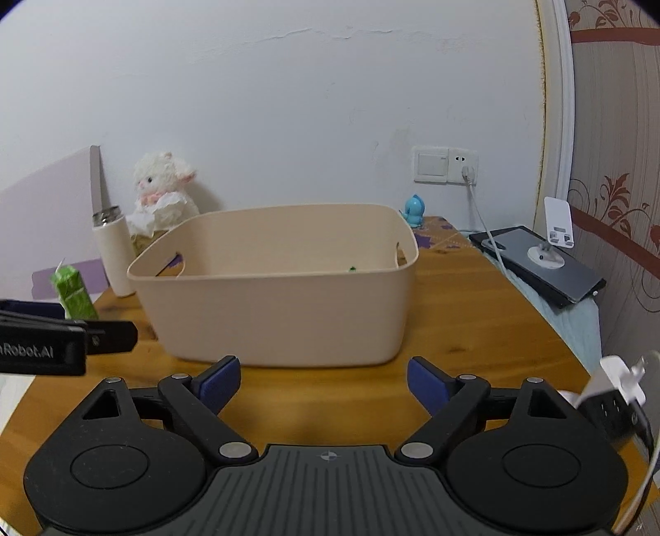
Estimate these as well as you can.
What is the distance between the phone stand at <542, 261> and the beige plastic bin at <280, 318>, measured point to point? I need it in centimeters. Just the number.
62.1
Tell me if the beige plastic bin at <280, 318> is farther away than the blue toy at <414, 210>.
no
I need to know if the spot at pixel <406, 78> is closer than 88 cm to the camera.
yes
